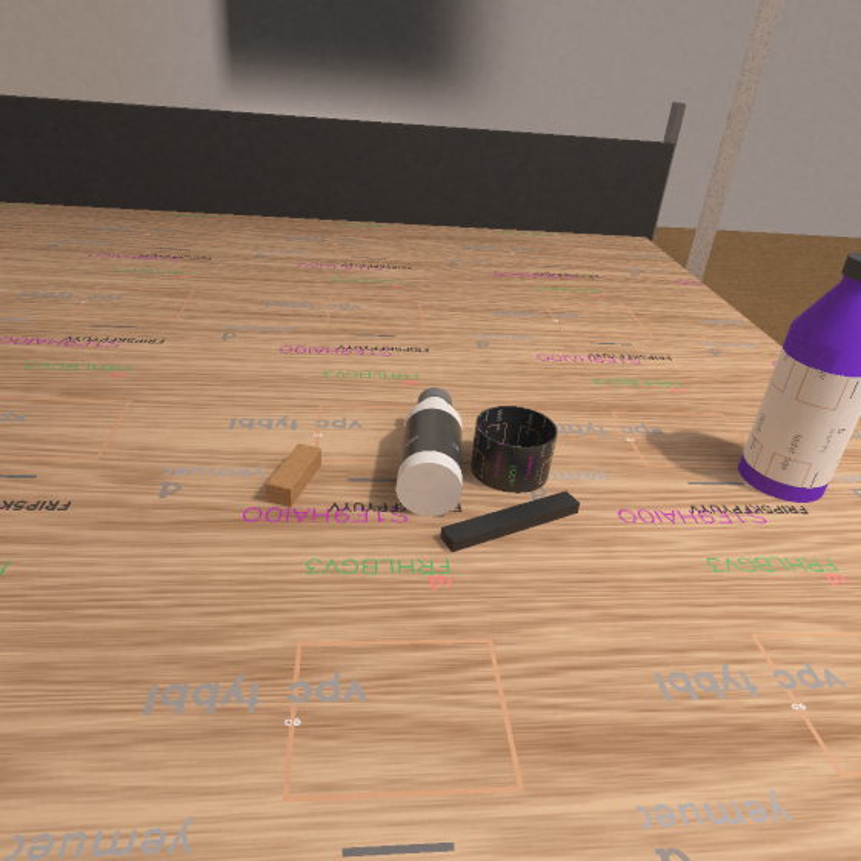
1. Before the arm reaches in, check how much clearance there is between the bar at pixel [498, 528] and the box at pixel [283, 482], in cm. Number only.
11
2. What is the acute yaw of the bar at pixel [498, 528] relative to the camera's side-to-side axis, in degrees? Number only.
29
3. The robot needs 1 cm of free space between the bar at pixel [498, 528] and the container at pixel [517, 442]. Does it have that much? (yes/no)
yes
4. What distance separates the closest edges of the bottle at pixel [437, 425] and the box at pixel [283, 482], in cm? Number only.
6
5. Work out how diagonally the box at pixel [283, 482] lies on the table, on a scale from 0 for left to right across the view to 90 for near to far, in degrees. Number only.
76
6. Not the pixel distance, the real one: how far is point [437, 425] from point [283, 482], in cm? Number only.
12
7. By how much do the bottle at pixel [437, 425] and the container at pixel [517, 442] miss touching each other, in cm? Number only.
1
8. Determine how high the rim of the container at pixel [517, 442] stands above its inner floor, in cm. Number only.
4
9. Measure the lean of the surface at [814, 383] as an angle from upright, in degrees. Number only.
0
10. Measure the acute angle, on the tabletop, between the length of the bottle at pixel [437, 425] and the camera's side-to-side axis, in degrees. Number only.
88
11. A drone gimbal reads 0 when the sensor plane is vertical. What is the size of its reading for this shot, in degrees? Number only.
31
